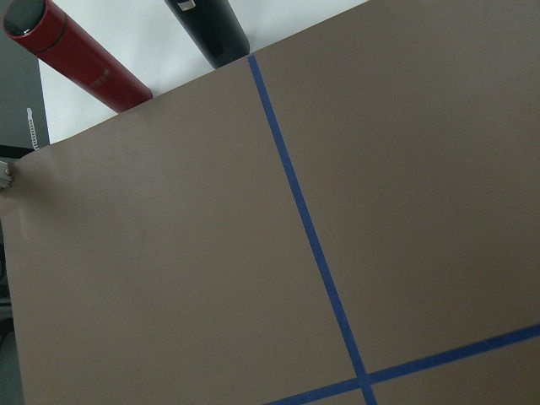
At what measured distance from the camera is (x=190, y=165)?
0.473m

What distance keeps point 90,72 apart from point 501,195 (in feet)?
1.543

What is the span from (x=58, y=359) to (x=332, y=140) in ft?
1.350

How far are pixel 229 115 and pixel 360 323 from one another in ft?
0.911

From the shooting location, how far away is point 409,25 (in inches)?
17.29

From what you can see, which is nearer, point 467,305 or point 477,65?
point 467,305

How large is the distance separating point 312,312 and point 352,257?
0.227 ft

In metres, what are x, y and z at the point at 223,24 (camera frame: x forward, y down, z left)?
(0.479, -0.220, 0.058)

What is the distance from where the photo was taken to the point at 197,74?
54.6cm

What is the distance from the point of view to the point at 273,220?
432mm

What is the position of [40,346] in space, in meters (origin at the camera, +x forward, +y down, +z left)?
(0.476, 0.173, 0.281)

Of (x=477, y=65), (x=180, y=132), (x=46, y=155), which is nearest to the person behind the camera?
(x=477, y=65)

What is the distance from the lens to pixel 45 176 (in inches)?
20.67

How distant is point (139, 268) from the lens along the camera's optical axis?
0.462 m

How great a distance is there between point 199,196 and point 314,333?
201 mm

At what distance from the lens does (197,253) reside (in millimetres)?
447

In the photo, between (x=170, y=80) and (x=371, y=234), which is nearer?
(x=371, y=234)

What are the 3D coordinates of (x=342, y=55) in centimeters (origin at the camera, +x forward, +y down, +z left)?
(45.2, -17.2, -8.3)

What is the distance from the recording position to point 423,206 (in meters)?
0.395

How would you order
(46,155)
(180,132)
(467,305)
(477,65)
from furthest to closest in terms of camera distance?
1. (46,155)
2. (180,132)
3. (477,65)
4. (467,305)

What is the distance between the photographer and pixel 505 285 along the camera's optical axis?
0.363 meters

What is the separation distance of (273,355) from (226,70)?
0.338 meters

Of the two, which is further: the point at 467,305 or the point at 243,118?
the point at 243,118
